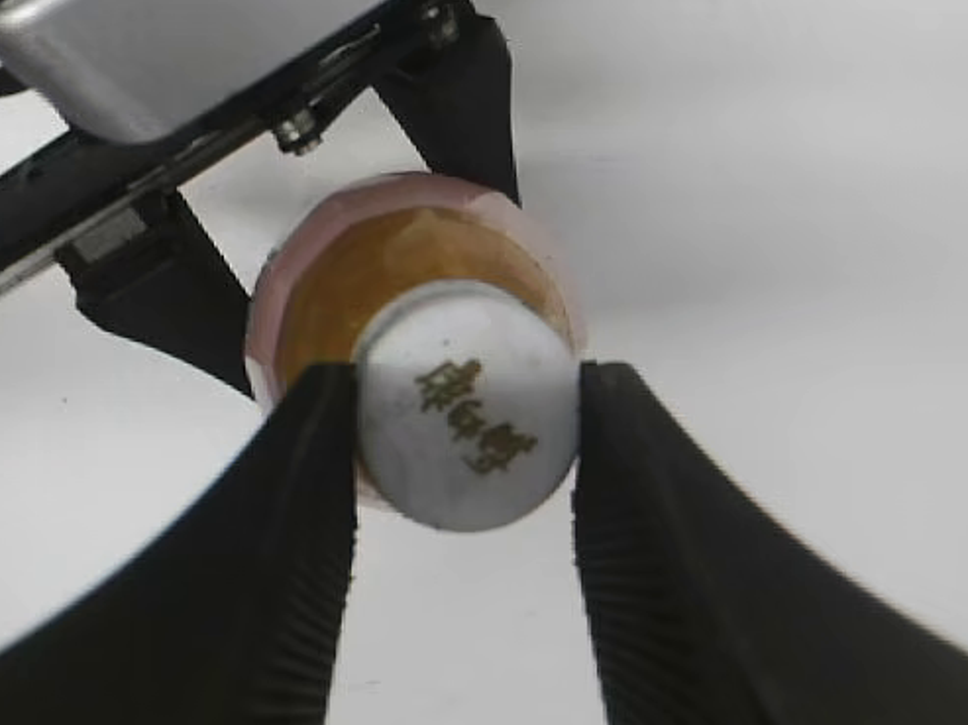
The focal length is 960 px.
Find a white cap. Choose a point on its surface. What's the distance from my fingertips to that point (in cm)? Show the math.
Where the fingertips would meet: pixel (470, 437), depth ≈ 12.1 cm
White cap: pixel (468, 384), depth ≈ 12.0 cm
Ahead = object depth - fingertip depth = 12.0 - 12.1 = -0.1 cm
Right of the fingertips ≈ 0.0 cm
Down from the fingertips ≈ -0.7 cm
Straight-line distance = √(ahead² + right² + down²) = √((-0.1)² + 0.0² + (-0.7)²) = 0.7 cm
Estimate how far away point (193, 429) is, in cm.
33.3
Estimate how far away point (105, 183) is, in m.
0.183
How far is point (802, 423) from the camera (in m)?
0.367
